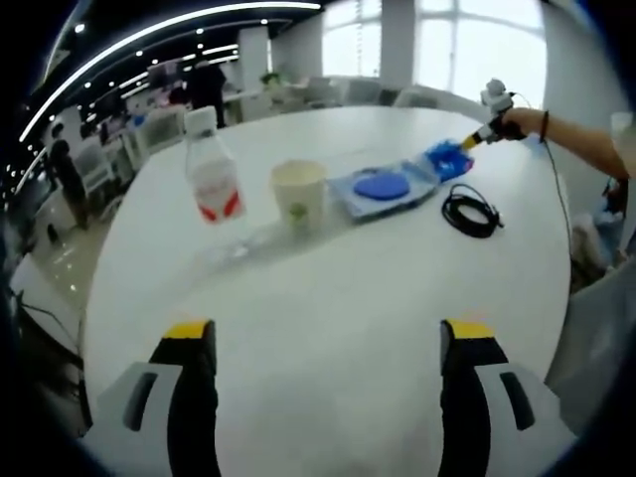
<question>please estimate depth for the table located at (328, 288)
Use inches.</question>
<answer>Approximately 8.4 inches.</answer>
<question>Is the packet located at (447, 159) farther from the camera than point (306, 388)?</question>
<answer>Yes.</answer>
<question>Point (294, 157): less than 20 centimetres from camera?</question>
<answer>No.</answer>
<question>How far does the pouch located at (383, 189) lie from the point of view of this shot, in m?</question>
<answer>Approximately 0.337 metres.</answer>
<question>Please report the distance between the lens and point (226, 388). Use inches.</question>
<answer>Approximately 5.2 inches.</answer>
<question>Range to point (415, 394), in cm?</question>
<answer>Approximately 12.9 centimetres.</answer>
